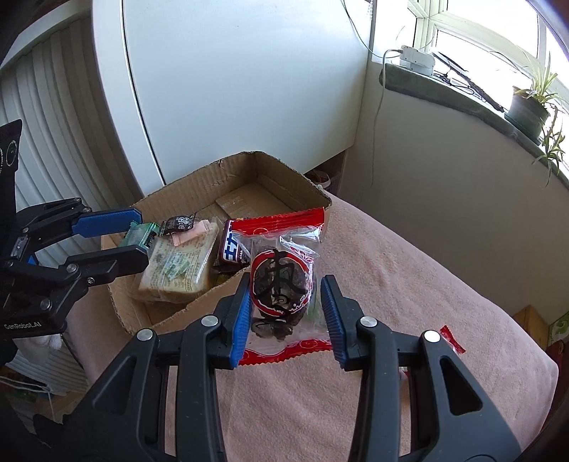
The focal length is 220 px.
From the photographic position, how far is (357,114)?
630 mm

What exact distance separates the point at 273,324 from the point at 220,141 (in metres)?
0.336

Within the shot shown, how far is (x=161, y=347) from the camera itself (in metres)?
0.063

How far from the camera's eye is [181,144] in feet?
0.977

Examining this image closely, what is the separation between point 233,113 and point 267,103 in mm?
79

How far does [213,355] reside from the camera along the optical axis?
0.206 ft

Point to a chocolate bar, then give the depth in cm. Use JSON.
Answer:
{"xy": [231, 249], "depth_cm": 21.9}

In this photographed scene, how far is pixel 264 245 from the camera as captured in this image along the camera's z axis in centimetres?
11.2

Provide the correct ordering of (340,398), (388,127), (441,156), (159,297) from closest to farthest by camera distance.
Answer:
(340,398), (159,297), (441,156), (388,127)

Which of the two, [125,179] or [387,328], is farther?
[125,179]

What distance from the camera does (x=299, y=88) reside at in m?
0.402

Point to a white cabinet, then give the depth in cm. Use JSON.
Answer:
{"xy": [231, 89], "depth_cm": 30.1}

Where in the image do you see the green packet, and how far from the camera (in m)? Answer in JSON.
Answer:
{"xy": [141, 236], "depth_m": 0.116}

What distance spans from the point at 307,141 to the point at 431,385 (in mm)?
557

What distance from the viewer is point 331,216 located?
12.37 inches

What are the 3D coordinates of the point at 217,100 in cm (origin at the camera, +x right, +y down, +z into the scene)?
(-10.9, -19.6, 29.6)

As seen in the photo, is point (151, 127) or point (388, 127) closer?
point (151, 127)

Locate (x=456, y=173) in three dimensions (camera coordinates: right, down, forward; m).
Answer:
(0.490, -0.144, 0.478)

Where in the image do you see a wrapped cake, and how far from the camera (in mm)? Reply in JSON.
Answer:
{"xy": [178, 267], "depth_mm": 211}

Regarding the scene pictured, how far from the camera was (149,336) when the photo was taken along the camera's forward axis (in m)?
0.062

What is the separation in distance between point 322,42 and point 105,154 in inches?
19.81

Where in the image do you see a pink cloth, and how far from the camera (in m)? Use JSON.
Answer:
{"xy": [391, 284], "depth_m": 0.239}

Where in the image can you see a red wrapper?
(452,339)
